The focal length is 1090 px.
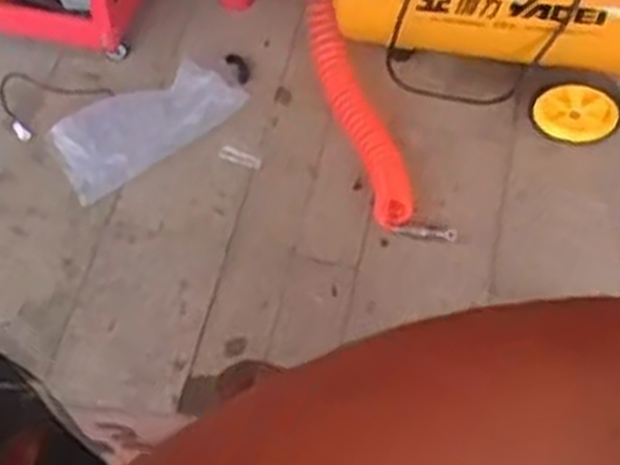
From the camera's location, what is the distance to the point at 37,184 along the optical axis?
63.50 inches

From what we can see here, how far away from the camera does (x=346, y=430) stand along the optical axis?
0.253 meters

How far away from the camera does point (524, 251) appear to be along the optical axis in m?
1.610

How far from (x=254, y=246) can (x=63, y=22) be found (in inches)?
17.94

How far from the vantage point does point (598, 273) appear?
1608 mm

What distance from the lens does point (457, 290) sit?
1572 mm

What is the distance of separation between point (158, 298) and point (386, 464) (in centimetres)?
131.4

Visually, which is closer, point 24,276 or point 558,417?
point 558,417

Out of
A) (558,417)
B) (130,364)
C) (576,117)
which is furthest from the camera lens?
(576,117)

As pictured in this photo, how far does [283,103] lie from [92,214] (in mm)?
345

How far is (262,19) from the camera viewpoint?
1.817 m

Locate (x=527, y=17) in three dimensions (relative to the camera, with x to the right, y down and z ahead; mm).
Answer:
(307, -305, 1547)

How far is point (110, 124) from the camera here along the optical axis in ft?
5.369

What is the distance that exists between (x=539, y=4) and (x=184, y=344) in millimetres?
683

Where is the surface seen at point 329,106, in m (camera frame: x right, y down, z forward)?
(0.030, -0.192, 1.653)

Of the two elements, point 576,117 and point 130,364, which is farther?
point 576,117

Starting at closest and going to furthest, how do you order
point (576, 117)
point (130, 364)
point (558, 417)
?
point (558, 417)
point (130, 364)
point (576, 117)

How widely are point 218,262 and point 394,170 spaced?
0.288 m

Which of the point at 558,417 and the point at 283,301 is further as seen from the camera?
the point at 283,301

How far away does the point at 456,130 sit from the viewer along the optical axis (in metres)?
1.670

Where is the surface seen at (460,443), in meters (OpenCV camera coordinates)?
(0.035, 0.049, 0.257)

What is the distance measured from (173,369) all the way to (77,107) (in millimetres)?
471

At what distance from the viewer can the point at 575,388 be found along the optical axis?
0.271m
